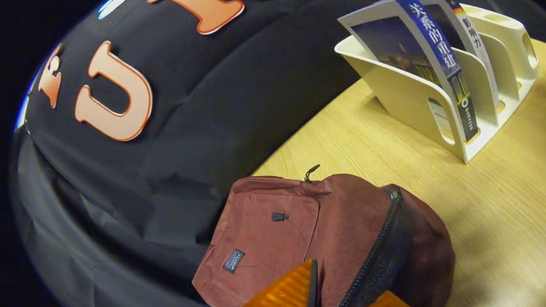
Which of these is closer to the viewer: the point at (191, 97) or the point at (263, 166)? the point at (191, 97)
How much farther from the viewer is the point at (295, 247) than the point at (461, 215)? 4.1 inches
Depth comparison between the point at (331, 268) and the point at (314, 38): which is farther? the point at (314, 38)
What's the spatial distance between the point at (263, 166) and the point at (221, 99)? 10.5 inches
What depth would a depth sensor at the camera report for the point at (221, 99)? 19.6 inches
